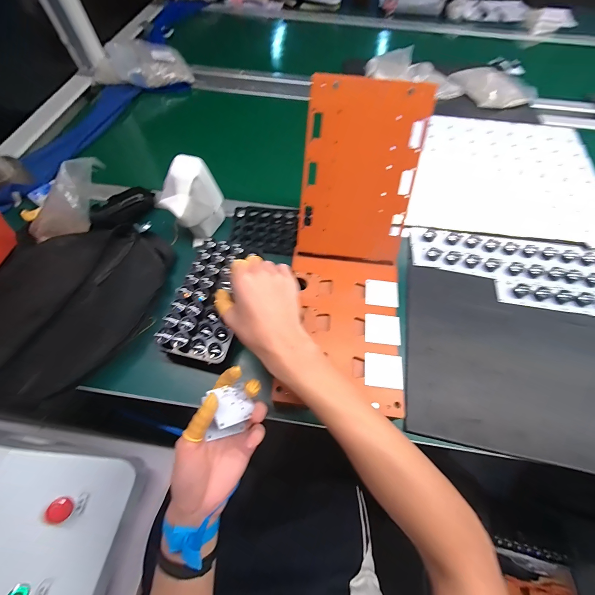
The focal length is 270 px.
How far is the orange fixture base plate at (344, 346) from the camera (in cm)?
40.9
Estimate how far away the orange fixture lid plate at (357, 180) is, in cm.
39.8
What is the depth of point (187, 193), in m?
0.437
